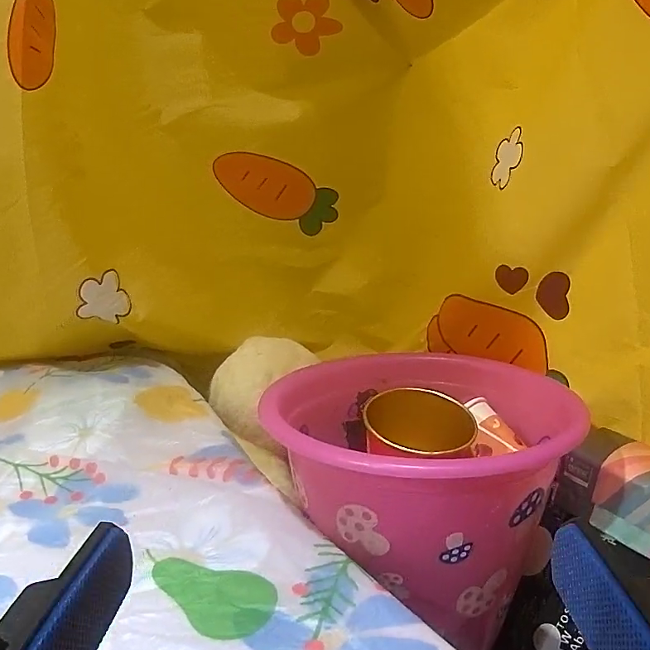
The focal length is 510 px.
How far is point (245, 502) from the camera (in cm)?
36.5
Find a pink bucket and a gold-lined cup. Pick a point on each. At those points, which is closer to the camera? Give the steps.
Pink bucket: at (426, 516), depth ≈ 29.1 cm
Gold-lined cup: at (418, 422), depth ≈ 33.4 cm
Comparison: 29.1 < 33.4
Answer: pink bucket
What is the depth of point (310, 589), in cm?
28.8
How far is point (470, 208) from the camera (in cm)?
54.4
